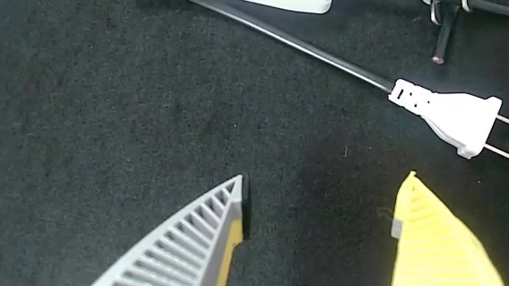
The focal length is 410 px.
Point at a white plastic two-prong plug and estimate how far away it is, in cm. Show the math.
Location: (461, 118)
Edge pixels: (453, 145), (463, 93)
Size in pixels = √((463 - 453)² + (145 - 93)²) = 53 px
Actual size ≈ 2.0 cm
Distance = focal length × actual size / size in pixels = 410 × 2.0 / 53 = 15.5 cm
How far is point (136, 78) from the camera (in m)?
0.178
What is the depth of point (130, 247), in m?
0.166
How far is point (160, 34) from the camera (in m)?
0.181
